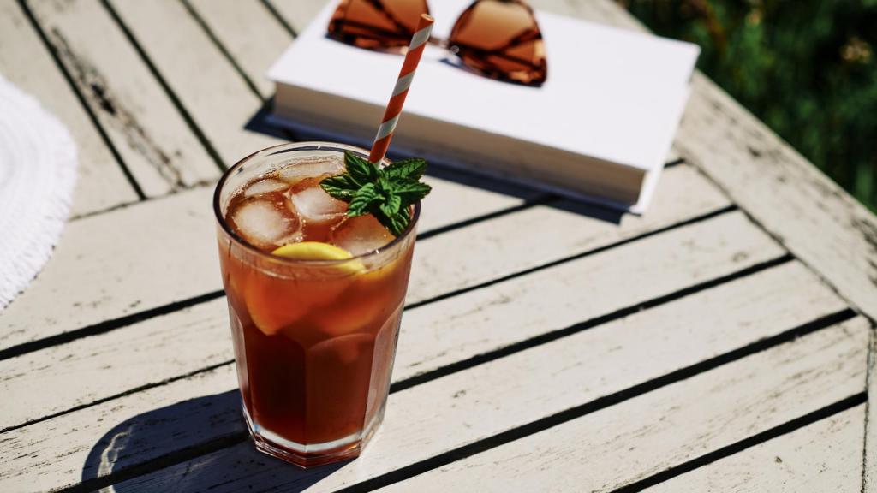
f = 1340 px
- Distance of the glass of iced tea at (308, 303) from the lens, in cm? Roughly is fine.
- 58 centimeters
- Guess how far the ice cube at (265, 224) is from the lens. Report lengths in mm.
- 590 millimeters
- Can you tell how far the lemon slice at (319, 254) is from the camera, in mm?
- 568 millimeters
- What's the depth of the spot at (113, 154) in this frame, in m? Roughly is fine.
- 0.80 meters
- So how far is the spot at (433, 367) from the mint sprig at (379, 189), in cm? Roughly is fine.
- 14 centimeters
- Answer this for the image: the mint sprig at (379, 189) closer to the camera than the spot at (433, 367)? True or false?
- true
